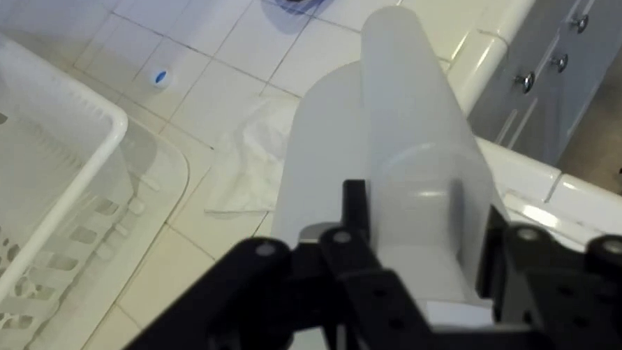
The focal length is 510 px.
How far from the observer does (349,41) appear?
2.116ft

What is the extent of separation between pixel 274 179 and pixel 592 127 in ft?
3.648

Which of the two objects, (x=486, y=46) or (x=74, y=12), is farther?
(x=74, y=12)

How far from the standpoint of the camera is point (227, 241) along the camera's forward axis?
0.612 metres

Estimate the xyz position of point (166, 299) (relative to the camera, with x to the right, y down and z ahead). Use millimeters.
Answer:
(-172, 147, 620)

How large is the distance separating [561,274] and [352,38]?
573mm

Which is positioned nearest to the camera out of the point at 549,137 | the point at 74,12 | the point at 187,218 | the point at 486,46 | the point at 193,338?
the point at 193,338

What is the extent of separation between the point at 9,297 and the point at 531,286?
60.0 centimetres

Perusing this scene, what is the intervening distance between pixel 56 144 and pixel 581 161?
123.7 centimetres

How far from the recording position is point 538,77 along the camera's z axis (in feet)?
2.456

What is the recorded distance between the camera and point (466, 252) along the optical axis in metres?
0.148

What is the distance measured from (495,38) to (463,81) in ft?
0.205

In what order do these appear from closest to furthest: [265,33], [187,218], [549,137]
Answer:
[187,218], [265,33], [549,137]

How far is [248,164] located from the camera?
0.627 m

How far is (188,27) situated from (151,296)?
400 millimetres

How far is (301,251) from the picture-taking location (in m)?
0.129

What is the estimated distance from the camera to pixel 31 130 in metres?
0.778

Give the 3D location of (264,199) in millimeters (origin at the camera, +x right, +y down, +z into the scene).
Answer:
(-54, 28, 603)

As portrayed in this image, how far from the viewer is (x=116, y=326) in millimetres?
637

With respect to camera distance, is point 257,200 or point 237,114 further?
point 237,114

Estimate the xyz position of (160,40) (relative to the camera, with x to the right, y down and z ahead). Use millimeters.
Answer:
(-233, -209, 792)

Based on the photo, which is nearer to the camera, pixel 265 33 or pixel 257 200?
pixel 257 200

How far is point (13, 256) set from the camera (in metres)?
0.702
